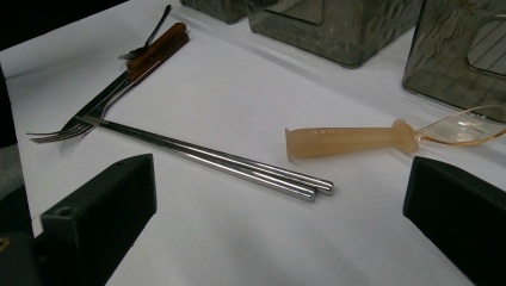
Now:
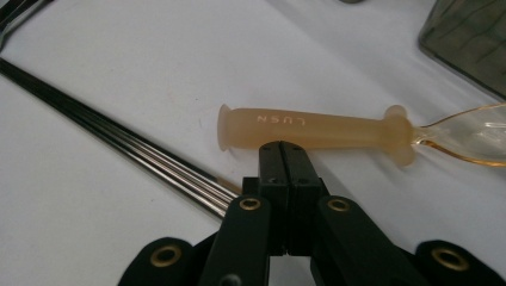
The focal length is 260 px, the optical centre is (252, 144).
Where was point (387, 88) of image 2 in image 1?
[389, 113]
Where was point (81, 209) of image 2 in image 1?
[186, 209]
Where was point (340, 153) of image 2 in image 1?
[368, 152]
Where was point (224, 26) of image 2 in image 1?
[268, 88]
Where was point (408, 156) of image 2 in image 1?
[414, 146]
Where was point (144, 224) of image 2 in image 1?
[238, 212]
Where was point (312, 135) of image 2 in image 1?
[348, 140]
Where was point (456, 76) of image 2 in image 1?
[432, 102]
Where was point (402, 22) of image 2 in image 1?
[388, 76]
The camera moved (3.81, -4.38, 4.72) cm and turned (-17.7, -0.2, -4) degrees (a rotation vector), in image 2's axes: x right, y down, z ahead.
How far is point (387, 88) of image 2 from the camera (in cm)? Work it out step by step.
Same point in image 1: (389, 113)
Lens distortion: small
Without the rotation = (389, 113) rotated by (17.7, 0.2, 4) degrees = (407, 36)
Parallax in y = 36 − 88 = -52 px
Pixels from centre = 36 − 144 = -108 px
Depth = (focal length × move down − pixels from centre × move ahead) ÷ parallax = (260 × (-4.38) − (-108) × 4.72) ÷ (-52) = (-1138.8 − (-509.76)) ÷ (-52) = -629.04 ÷ (-52) = 12.1 cm
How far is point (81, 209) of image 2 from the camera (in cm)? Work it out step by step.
Same point in image 1: (186, 209)
Lens distortion: small
Without the rotation = (186, 209) rotated by (17.7, 0.2, 4) degrees = (187, 123)
Parallax in x = 187 − 81 = 106 px
Pixels from centre = 187 − 252 = -65 px
Depth = (focal length × move right − pixels from centre × move ahead) ÷ parallax = (260 × 3.81 − (-65) × 4.72) ÷ 106 = (990.6 − (-306.8)) ÷ 106 = 1297.4 ÷ 106 = 12.2 cm
